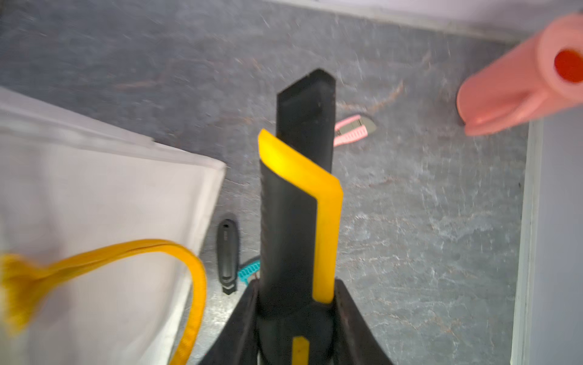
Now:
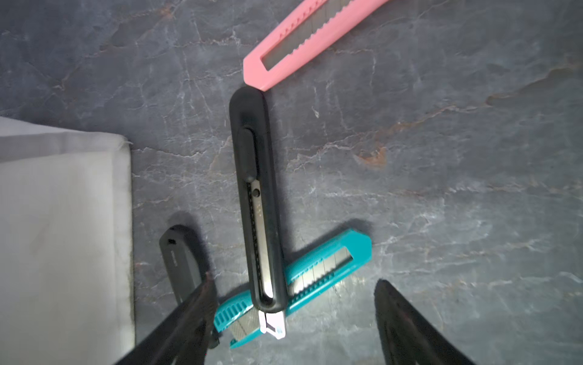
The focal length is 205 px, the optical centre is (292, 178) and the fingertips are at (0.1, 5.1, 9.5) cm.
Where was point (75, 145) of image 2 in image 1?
[205, 162]
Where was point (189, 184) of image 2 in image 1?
[238, 198]
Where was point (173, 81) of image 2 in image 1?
[243, 148]
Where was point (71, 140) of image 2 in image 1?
[203, 160]
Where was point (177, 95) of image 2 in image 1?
[243, 155]
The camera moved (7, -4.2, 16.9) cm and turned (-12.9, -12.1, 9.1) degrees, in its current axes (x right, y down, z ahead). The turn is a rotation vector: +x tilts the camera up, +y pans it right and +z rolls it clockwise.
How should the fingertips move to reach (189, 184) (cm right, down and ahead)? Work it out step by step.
In image 1: (238, 198)
Lens distortion: small
Corrected for the turn = (238, 198) rotated by (12.9, 12.1, -9.1) degrees = (283, 156)
Parallax in x = 283 - 189 = 94 px
Pixels from centre = 283 - 292 = -9 px
Depth = (focal length * move right - pixels from centre * move ahead) / parallax = (205 * 7 - (-9) * 16.9) / 94 = (1435 - (-152.1)) / 94 = 1587.1 / 94 = 16.9 cm
Right of the camera = (x - centre x) * depth / focal length = (189 - 292) * 16.9 / 205 = -8.5 cm
Down from the camera = (y - centre y) * depth / focal length = (184 - 178) * 16.9 / 205 = 0.5 cm
Offset = (right, down, depth) - fingertips = (-8.5, 0.5, 16.9) - (0.1, 5.1, 9.5) = (-8.6, -4.6, 7.4) cm
Between the fingers? no
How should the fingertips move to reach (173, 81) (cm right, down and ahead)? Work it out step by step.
In image 1: (243, 148)
Lens distortion: small
Corrected for the turn = (243, 148) rotated by (12.9, 12.1, -9.1) degrees = (278, 105)
Parallax in x = 278 - 173 = 105 px
Pixels from centre = 278 - 292 = -14 px
Depth = (focal length * move right - pixels from centre * move ahead) / parallax = (205 * 7 - (-14) * 16.9) / 105 = (1435 - (-236.6)) / 105 = 1671.6 / 105 = 15.9 cm
Right of the camera ≈ -9.2 cm
Down from the camera ≈ -7.1 cm
Offset = (right, down, depth) - fingertips = (-9.2, -7.1, 15.9) - (0.1, 5.1, 9.5) = (-9.3, -12.2, 6.4) cm
Between the fingers? no
